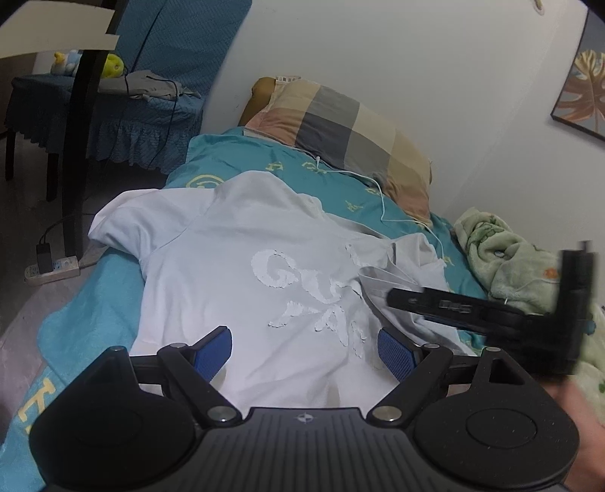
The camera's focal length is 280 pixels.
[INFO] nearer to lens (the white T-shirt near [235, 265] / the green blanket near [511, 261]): The white T-shirt
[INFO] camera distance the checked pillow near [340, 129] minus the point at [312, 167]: 12.2 cm
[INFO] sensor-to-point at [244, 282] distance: 26.4 cm
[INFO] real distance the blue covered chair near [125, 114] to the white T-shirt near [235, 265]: 71.4 cm
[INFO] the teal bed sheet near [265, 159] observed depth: 61.0 cm
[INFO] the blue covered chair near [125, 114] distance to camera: 61.0 cm
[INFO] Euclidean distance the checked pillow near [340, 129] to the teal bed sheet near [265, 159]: 40.1 cm
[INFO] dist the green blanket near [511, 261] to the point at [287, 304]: 66.1 cm
